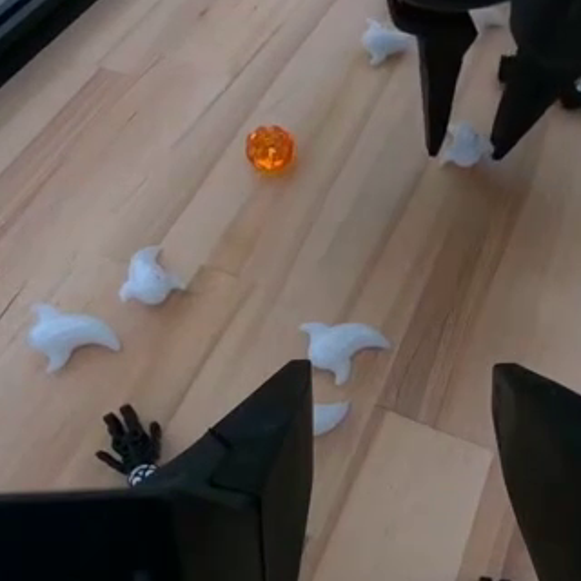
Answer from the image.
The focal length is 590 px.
**Question:** Which way — right or left — should the gripper move to line up with the orange pumpkin?
**Answer:** left

**Question:** Find the orange pumpkin in the image. Is the black spider to the right or left of it?
**Answer:** left

**Question:** in the picture, is the black spider down or up relative to the orange pumpkin?
**Answer:** down

